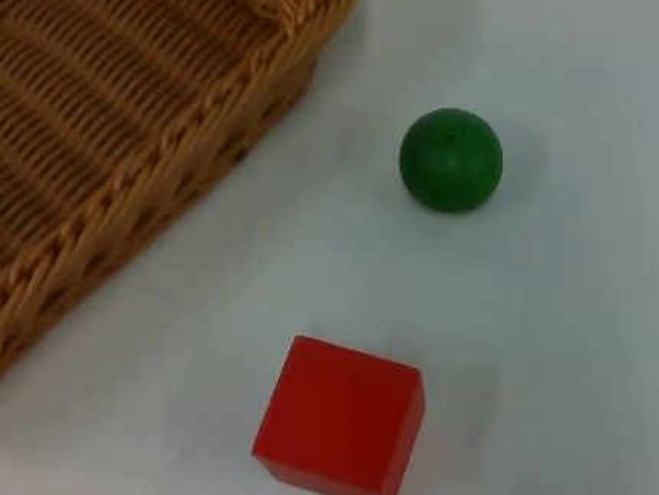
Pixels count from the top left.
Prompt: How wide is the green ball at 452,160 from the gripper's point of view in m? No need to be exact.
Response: Approximately 0.04 m

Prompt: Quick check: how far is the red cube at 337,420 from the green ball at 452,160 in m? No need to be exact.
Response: Approximately 0.12 m

